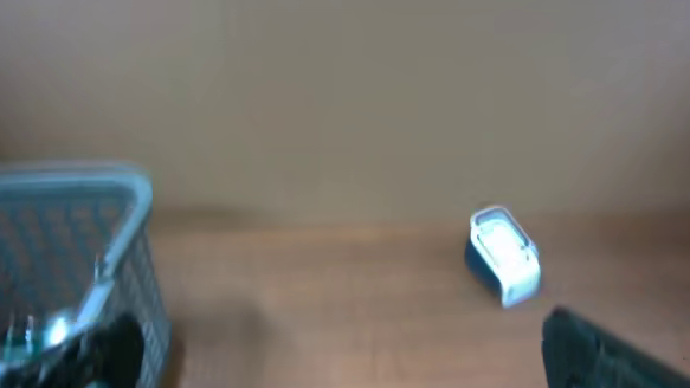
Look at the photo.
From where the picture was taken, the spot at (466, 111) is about 26 inches away.
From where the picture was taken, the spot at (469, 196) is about 31 inches away.
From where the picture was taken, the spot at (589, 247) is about 30 inches away.
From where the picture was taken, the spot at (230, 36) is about 22 inches away.
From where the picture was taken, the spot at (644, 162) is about 30 inches away.
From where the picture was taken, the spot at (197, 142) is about 26 inches away.
